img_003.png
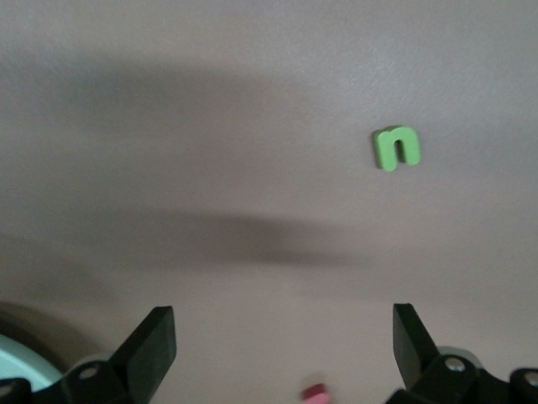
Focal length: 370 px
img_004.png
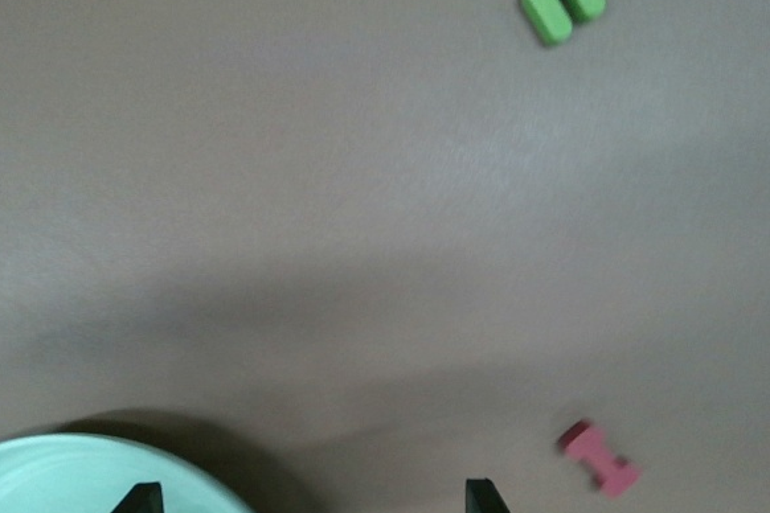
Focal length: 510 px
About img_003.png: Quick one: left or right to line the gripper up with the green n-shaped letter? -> right
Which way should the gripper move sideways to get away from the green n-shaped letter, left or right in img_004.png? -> left
